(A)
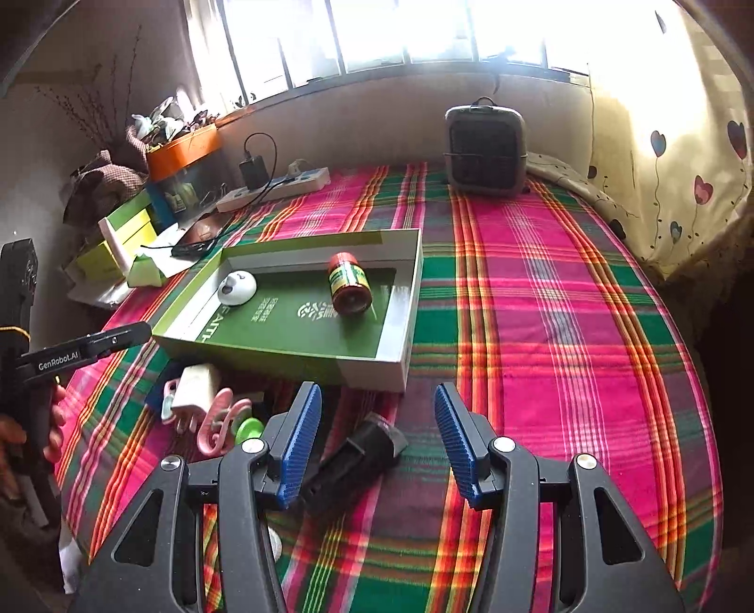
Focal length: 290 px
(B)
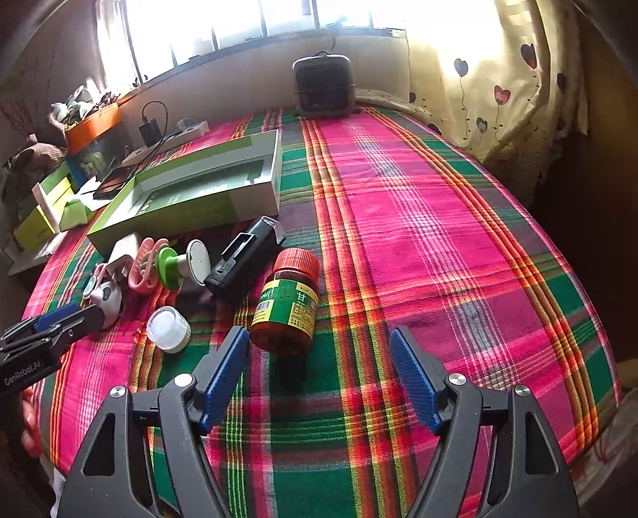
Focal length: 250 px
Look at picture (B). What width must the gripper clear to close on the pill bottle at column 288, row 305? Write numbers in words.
three centimetres

